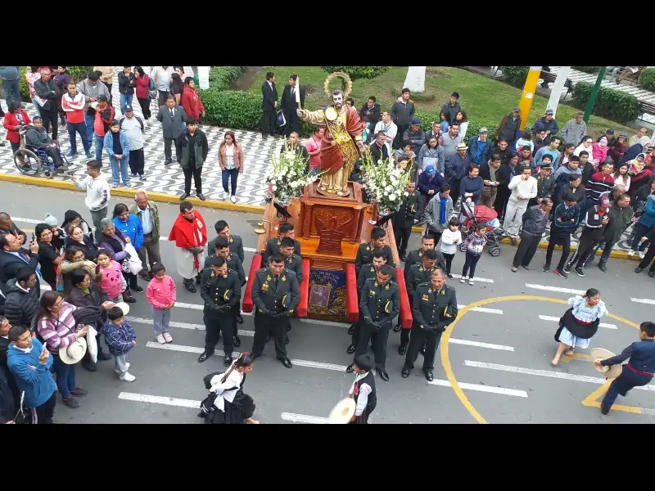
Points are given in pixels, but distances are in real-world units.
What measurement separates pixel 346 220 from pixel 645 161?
771cm

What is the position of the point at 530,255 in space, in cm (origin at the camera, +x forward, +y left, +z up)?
(1080, -389, -20)

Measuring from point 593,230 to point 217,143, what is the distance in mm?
9090

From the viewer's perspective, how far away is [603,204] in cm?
1067

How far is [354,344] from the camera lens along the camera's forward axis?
8300 millimetres

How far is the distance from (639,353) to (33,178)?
11585 mm

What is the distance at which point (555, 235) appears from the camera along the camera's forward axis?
10.6m

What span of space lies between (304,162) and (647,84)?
19.6 meters

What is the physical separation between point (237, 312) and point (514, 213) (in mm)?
6367

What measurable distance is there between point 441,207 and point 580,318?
301 centimetres

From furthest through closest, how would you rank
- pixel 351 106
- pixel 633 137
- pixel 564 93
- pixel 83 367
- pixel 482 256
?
pixel 564 93 > pixel 633 137 > pixel 482 256 > pixel 351 106 > pixel 83 367

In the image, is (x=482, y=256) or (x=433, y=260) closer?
(x=433, y=260)

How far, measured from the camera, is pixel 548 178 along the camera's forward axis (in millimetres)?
11462

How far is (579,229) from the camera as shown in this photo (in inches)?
493

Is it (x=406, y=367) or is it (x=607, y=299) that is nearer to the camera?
(x=406, y=367)

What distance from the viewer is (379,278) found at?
289 inches

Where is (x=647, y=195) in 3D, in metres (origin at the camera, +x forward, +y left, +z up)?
(12.19, -6.90, 1.09)

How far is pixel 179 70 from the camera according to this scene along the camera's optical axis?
14.8 m

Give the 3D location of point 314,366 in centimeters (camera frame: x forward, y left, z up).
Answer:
(799, 18, -173)

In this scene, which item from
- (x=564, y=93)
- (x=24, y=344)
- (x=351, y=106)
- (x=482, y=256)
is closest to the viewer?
(x=24, y=344)

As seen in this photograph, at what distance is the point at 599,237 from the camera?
35.0 ft

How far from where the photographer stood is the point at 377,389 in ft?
25.3
